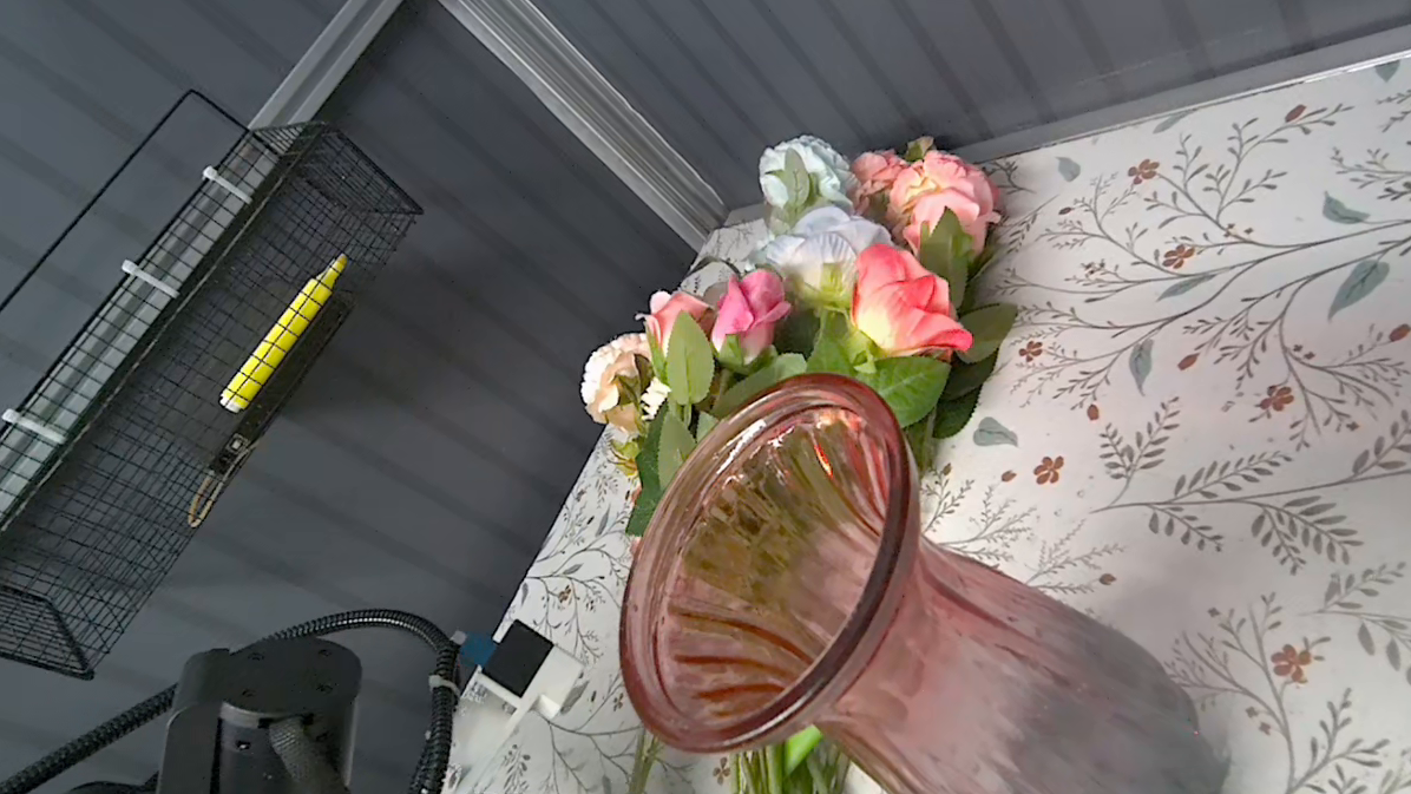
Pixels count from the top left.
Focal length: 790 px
Is pulling the salmon-pink rose near (904, 312) to the left in the photo a way to move it away from the yellow marker near (314, 293)?
no

If the aim is to nudge the salmon-pink rose near (904, 312) so it ends up nearer the yellow marker near (314, 293), should the gripper contact the salmon-pink rose near (904, 312) on its right or left side from the camera's perspective?
right

